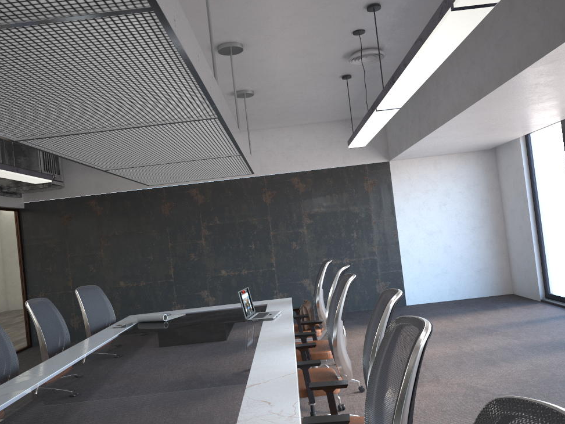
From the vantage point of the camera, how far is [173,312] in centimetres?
579

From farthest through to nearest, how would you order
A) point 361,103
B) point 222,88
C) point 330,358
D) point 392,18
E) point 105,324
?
point 361,103
point 222,88
point 105,324
point 392,18
point 330,358

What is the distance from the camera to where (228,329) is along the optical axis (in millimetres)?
4371

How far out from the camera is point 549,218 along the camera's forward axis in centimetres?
766

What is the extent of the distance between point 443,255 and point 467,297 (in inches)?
32.6

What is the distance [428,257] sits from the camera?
355 inches

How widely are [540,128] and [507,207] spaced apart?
6.68 feet

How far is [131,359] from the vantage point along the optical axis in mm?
3626

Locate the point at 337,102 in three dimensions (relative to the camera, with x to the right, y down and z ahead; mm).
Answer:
(825, -1638, 7726)

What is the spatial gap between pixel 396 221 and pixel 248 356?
6.17 meters

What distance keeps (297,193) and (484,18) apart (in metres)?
4.97

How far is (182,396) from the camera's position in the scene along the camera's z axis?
8.55ft

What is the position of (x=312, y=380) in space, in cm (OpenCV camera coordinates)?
(21, 119, 364)

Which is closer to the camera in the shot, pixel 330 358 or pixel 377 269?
pixel 330 358

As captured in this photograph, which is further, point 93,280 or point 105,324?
point 93,280

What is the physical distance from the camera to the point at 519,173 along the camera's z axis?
8222 millimetres

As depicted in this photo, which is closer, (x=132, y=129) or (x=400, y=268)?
(x=132, y=129)

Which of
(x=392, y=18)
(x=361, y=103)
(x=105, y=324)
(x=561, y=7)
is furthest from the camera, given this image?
(x=361, y=103)

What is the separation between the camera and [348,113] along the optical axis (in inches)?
338

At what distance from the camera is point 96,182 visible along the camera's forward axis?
9098mm

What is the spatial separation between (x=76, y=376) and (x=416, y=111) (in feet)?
17.8

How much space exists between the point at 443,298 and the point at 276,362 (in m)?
6.58

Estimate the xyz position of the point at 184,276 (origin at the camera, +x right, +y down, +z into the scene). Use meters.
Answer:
(-1.72, 1.14, 9.02)
